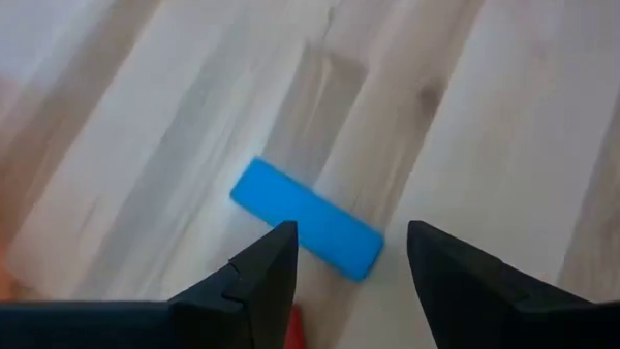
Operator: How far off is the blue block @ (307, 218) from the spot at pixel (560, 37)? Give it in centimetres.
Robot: 17.9 centimetres
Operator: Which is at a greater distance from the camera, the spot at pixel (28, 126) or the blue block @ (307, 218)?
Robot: the spot at pixel (28, 126)
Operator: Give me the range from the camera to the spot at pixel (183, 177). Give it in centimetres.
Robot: 18.0 centimetres
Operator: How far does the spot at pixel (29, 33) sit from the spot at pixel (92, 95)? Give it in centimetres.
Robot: 5.8 centimetres
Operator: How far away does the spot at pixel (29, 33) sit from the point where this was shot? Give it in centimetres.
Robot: 20.2 centimetres
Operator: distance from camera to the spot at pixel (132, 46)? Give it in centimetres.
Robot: 19.7 centimetres
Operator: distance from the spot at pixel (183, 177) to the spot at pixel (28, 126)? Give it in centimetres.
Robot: 9.5 centimetres
